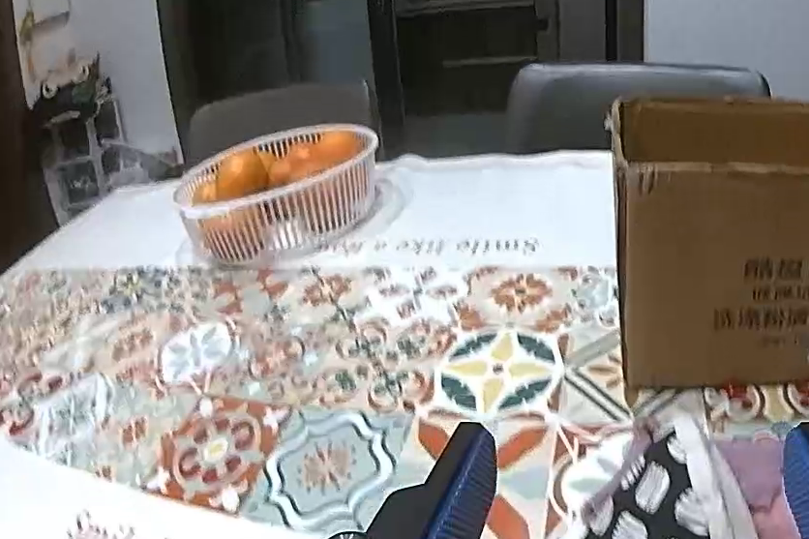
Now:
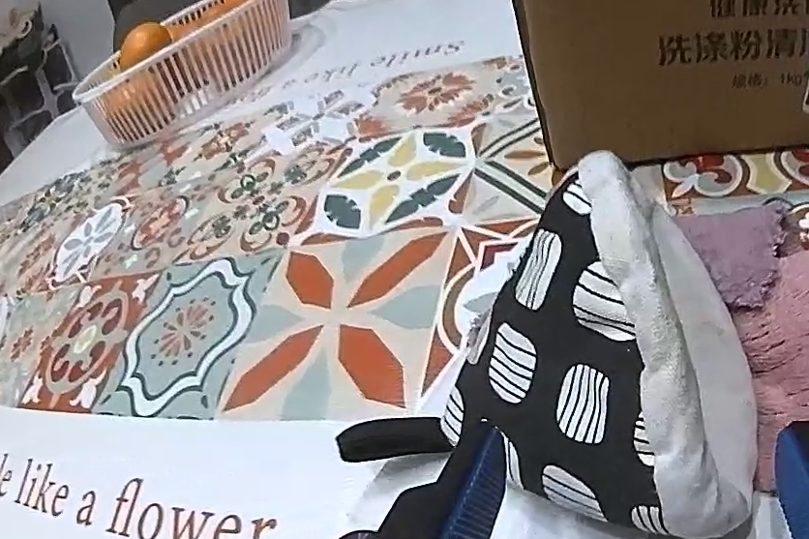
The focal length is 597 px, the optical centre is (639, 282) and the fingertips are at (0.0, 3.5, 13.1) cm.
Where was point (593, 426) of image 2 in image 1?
out of view
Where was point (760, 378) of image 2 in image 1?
out of view
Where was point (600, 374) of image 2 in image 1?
out of view
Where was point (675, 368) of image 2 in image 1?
out of view
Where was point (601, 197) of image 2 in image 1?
[693, 454]
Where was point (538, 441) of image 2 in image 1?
out of view
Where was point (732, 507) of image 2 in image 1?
out of view
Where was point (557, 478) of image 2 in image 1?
out of view
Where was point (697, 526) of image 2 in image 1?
out of view
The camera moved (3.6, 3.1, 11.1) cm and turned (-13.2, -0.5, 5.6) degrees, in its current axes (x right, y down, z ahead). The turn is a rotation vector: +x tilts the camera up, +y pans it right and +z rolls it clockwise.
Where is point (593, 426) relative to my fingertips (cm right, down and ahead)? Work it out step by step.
In image 1: out of view, so can't triangulate
Depth by eye ≈ 12.1 cm
Right of the camera = (x − centre x) × depth ÷ focal length = (593 − 639) × 12.1 ÷ 597 = -0.9 cm
Down from the camera = (y − centre y) × depth ÷ focal length = (426 − 282) × 12.1 ÷ 597 = 2.9 cm
From the fingertips = (right, down, depth) − fingertips = (-0.9, 2.9, 12.1) − (0.0, 3.5, 13.1) = (-0.9, -0.6, -1.0) cm
Between the fingers? yes
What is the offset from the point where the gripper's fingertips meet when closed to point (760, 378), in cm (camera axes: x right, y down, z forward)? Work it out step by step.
In image 1: out of view, so can't triangulate
Depth by eye ≈ 16.8 cm
Right of the camera = (x − centre x) × depth ÷ focal length = (760 − 639) × 16.8 ÷ 597 = 3.4 cm
Down from the camera = (y − centre y) × depth ÷ focal length = (378 − 282) × 16.8 ÷ 597 = 2.7 cm
From the fingertips = (right, down, depth) − fingertips = (3.4, 2.7, 16.8) − (0.0, 3.5, 13.1) = (3.4, -0.8, 3.7) cm
Between the fingers? no
